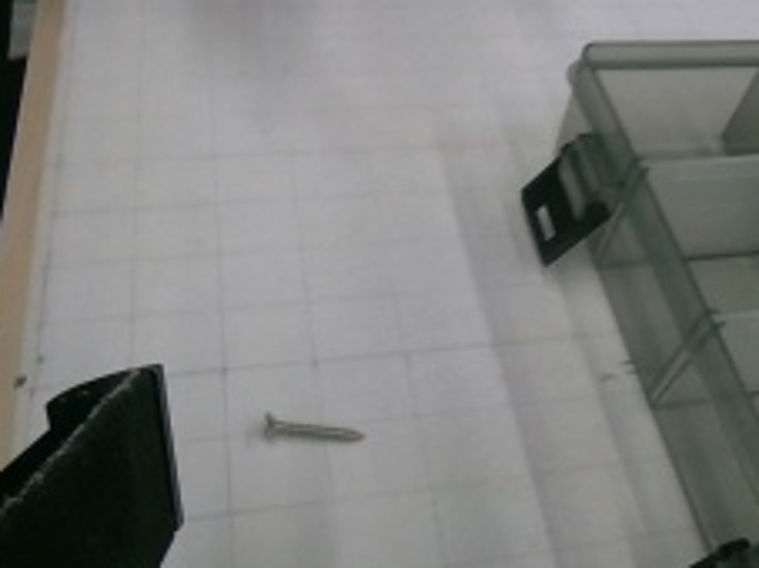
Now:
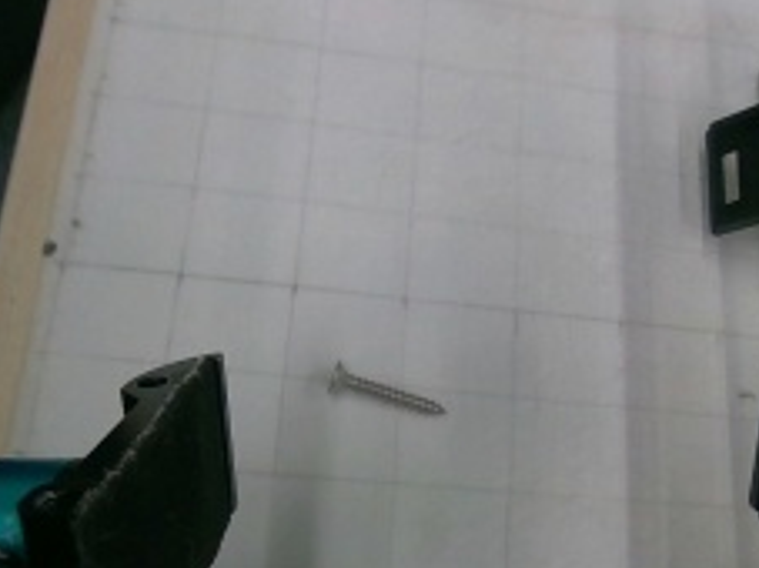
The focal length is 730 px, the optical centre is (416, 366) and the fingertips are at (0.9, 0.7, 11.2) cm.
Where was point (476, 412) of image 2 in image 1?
[389, 433]
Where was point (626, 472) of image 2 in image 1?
[525, 454]
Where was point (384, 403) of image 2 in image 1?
[312, 440]
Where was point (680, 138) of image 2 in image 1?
[505, 210]
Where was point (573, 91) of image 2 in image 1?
[416, 195]
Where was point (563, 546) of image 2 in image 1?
[486, 521]
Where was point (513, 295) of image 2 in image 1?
[401, 342]
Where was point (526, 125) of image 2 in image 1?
[385, 223]
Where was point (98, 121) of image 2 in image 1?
[50, 285]
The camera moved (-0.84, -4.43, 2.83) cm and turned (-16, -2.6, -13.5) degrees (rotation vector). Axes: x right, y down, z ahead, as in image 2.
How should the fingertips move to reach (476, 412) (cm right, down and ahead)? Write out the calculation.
Match in image 1: (389, 433)
Lens distortion: small
With the camera's turn undone = (389, 433) rotated by (16, 2.6, 13.5) degrees = (431, 225)
Disparity in y = 225 - 412 = -187 px
Pixels from centre = 225 - 366 = -141 px
Depth = (focal length * move down - pixels from centre * move ahead) / disparity = (730 * (-4.43) - (-141) * 2.83) / (-187) = (-3233.9 - (-399.03)) / (-187) = -2834.87 / (-187) = 15.2 cm
Right of the camera = (x - centre x) * depth / focal length = (476 - 416) * 15.2 / 730 = 1.2 cm
Down from the camera = (y - centre y) * depth / focal length = (412 - 366) * 15.2 / 730 = 1.0 cm
Offset = (right, down, depth) - fingertips = (1.2, 1.0, 15.2) - (0.9, 0.7, 11.2) = (0.3, 0.3, 4.0) cm
Between the fingers? no
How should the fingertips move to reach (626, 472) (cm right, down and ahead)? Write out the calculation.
Match in image 1: (525, 454)
Lens distortion: small
With the camera's turn undone = (525, 454) rotated by (16, 2.6, 13.5) degrees = (559, 278)
Disparity in y = 278 - 472 = -194 px
Pixels from centre = 278 - 366 = -88 px
Depth = (focal length * move down - pixels from centre * move ahead) / disparity = (730 * (-4.43) - (-88) * 2.83) / (-194) = (-3233.9 - (-249.04)) / (-194) = -2984.86 / (-194) = 15.4 cm
Right of the camera = (x - centre x) * depth / focal length = (626 - 416) * 15.4 / 730 = 4.4 cm
Down from the camera = (y - centre y) * depth / focal length = (472 - 366) * 15.4 / 730 = 2.2 cm
Offset = (right, down, depth) - fingertips = (4.4, 2.2, 15.4) - (0.9, 0.7, 11.2) = (3.5, 1.5, 4.2) cm
Between the fingers? no
